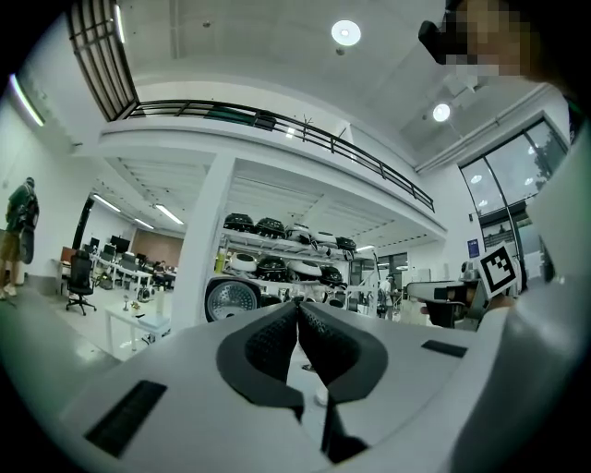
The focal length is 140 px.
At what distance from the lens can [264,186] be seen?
2.292m

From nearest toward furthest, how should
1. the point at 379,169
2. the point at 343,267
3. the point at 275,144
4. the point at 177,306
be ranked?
the point at 177,306 < the point at 275,144 < the point at 379,169 < the point at 343,267

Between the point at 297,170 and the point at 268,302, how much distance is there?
152.9cm

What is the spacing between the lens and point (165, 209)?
2.513 meters

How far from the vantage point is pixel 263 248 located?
1.941 metres

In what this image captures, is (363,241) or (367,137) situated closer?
(367,137)

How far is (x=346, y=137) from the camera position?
3058mm

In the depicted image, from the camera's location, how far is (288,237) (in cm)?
156.0

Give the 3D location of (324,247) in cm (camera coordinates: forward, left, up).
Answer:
(148.4, -31.9, -11.5)

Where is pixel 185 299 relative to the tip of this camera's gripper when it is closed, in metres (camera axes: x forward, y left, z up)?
(0.803, 0.902, -0.463)

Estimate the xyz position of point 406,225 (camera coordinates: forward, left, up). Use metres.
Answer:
(2.545, -2.406, 0.229)

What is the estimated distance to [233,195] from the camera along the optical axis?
8.643ft

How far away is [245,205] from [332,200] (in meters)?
1.920

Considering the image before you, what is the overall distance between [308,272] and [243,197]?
212.4 cm

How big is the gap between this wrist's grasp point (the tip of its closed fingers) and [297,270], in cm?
136.7

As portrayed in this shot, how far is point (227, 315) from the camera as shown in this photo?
0.596 m

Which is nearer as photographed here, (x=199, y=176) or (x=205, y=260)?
(x=205, y=260)

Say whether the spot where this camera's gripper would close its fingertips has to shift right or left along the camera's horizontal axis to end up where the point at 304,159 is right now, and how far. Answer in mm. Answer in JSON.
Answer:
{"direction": "right", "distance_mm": 110}

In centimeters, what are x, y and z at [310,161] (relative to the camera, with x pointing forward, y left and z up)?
(166.1, -20.2, 96.6)

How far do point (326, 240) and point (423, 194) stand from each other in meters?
4.052

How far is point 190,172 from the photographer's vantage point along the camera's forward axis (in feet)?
6.359

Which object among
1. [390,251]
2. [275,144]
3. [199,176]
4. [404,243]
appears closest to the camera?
[275,144]

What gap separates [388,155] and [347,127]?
1430 millimetres

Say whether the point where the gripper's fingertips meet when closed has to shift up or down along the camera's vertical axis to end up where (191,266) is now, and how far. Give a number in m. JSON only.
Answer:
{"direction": "down", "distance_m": 0.195}

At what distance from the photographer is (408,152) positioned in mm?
3406

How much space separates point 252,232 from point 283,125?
6.475 ft

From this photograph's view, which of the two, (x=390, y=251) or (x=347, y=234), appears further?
(x=390, y=251)
